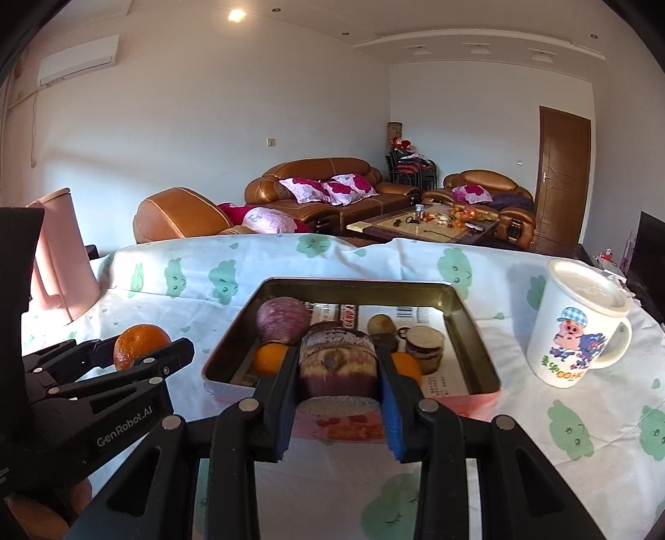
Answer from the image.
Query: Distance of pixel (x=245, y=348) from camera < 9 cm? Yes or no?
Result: no
